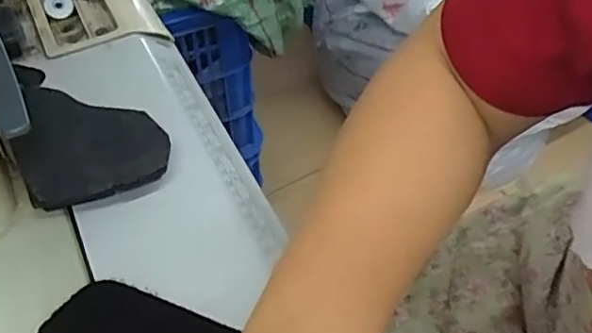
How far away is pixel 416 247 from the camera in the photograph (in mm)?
312

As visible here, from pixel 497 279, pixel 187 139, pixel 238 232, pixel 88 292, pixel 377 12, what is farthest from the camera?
pixel 377 12

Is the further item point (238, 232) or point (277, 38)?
point (277, 38)

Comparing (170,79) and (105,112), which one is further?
(170,79)

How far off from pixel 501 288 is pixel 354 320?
252mm

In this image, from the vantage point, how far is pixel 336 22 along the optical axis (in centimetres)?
122.4

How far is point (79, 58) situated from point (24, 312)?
0.710 feet

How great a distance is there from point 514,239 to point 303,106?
2.816 feet

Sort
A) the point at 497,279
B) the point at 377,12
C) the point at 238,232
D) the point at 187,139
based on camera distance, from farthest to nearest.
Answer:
the point at 377,12, the point at 497,279, the point at 187,139, the point at 238,232

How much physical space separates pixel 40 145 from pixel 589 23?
322 mm

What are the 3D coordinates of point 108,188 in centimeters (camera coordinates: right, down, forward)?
(-11.6, 1.3, 37.3)

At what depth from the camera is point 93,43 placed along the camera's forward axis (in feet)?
1.58

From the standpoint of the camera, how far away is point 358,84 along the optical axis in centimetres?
124.2

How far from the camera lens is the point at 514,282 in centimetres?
50.0

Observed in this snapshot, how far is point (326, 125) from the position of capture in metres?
1.36

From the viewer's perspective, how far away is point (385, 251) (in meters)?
0.30

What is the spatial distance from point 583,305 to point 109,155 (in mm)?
291

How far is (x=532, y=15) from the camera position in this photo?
11.76 inches

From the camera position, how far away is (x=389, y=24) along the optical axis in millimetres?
1043

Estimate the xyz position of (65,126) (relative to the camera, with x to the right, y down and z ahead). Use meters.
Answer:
(-0.155, -0.027, 0.402)

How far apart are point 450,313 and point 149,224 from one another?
0.834ft

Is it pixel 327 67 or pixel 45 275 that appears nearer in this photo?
pixel 45 275

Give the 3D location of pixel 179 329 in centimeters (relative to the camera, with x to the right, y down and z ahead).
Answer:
(-6.4, 8.9, 33.3)
